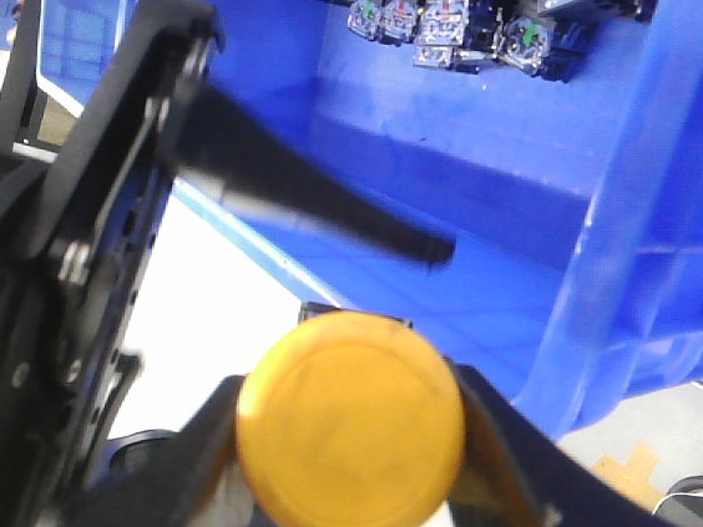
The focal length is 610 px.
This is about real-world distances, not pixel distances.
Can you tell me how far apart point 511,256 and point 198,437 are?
0.994 feet

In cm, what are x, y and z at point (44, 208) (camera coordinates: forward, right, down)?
(12.8, -6.4, -1.1)

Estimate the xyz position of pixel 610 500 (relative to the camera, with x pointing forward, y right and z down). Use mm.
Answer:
(73, 30, 27)

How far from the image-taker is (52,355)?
13.8 cm

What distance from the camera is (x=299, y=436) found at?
9.7cm

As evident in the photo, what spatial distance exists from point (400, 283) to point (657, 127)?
0.15 m

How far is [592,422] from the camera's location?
178 millimetres

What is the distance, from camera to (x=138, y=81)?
0.476 feet

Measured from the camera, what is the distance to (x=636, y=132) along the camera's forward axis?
0.14 meters

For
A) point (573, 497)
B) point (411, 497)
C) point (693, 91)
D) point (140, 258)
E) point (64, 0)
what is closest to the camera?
point (573, 497)

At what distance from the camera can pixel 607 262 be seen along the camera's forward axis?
0.15m

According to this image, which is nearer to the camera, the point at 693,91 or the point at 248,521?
the point at 248,521

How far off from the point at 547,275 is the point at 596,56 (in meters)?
0.12

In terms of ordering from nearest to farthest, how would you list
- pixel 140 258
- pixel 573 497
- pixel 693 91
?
1. pixel 573 497
2. pixel 693 91
3. pixel 140 258

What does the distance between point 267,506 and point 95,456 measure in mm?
95

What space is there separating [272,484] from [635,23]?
12.00 inches

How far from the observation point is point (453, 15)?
35.5 centimetres

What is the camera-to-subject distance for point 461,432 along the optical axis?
98 mm

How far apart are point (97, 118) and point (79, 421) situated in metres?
0.07

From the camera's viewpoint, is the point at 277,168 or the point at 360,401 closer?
the point at 360,401

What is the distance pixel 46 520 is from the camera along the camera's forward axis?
0.15 meters

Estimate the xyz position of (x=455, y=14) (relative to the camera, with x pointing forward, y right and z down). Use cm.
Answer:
(35.2, 6.0, -14.3)

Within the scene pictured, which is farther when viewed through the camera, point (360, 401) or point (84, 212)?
point (84, 212)
